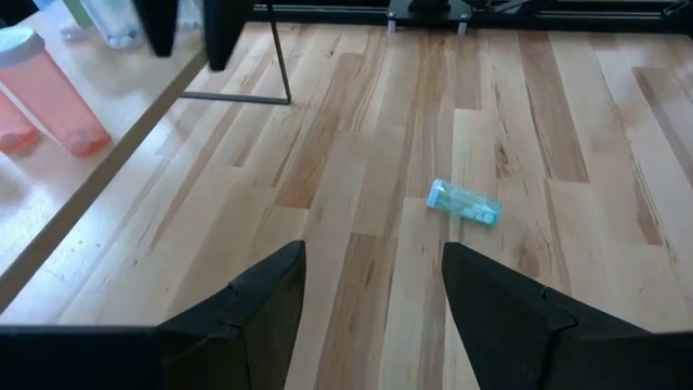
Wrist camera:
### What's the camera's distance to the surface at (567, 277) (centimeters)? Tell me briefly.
Seen from the camera, the surface at (567, 277) lies at a depth of 28.2 centimeters.

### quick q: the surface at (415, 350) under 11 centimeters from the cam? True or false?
false

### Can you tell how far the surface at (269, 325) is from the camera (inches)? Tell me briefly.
Seen from the camera, the surface at (269, 325) lies at a depth of 2.7 inches.

